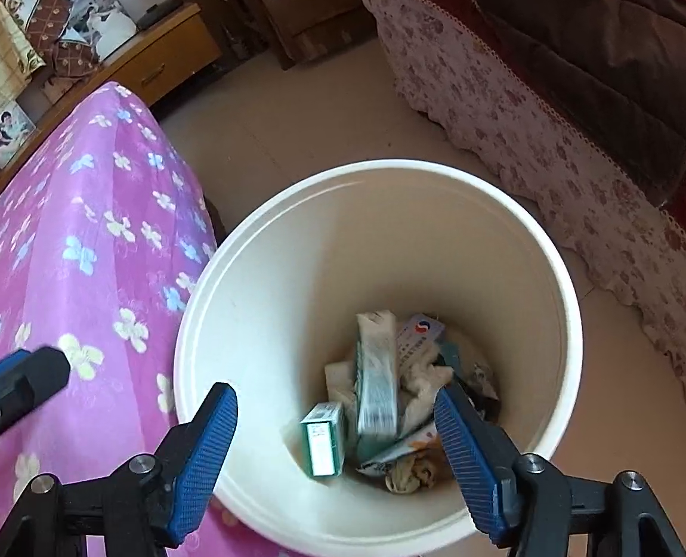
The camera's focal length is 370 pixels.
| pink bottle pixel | pink bottle not visible |
| bucket position in the image | column 378, row 244 |
| distance camera to the small green box @ column 324, row 438 | 0.31 metres |
